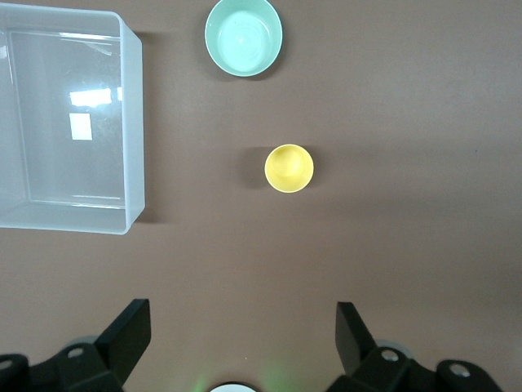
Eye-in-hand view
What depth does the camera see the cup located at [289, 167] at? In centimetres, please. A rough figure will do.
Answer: about 57 cm
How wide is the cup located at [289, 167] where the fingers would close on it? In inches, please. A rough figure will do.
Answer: about 3 in
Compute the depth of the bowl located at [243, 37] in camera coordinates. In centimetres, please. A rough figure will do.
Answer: about 53 cm
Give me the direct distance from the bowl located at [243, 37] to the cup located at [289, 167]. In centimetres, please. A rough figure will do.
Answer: about 23 cm
